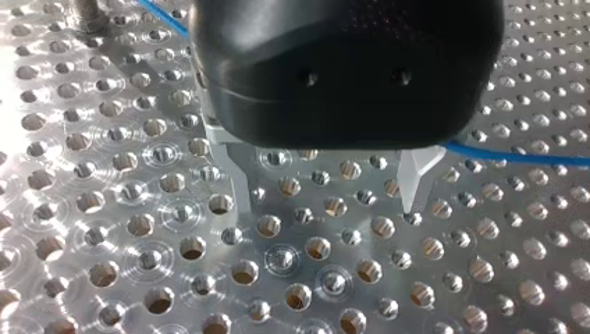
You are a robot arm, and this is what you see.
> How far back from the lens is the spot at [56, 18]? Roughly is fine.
It's 20 centimetres away.
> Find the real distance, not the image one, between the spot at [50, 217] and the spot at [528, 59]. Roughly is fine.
Close to 26 centimetres.
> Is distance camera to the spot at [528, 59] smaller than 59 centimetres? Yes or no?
Yes
